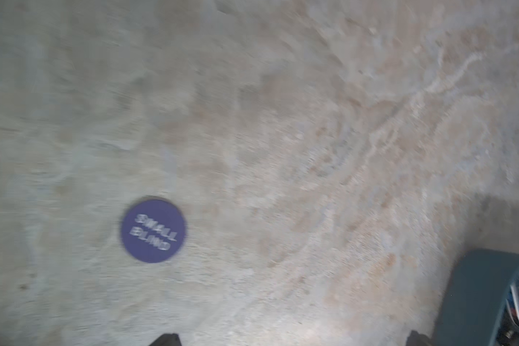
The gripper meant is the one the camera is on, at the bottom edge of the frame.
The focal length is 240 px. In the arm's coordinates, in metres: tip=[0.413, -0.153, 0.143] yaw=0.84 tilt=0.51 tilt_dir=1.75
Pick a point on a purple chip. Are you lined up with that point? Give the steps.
Purple chip: pixel (153, 230)
Where the gripper would land: (249, 253)
Gap right in the picture ≈ -0.074 m
Gap up in the picture ≈ 0.024 m
Picture right, in the arm's axes = (cos(yaw), sin(yaw)) = (cos(0.84), sin(0.84)) = (0.667, 0.745)
Picture up, in the arm's axes = (-sin(yaw), cos(yaw)) = (-0.745, 0.667)
Move = gap right · picture right + gap up · picture up = -0.074 · (0.667, 0.745) + 0.024 · (-0.745, 0.667) = (-0.067, -0.039) m
New position = tip + move = (0.413, -0.153) + (-0.067, -0.039) = (0.346, -0.192) m
Distance to move = √((-0.067)² + (-0.039)²) = 0.078 m
Lined up (within 0.02 m)? 0.078 ≥ 0.02, so no
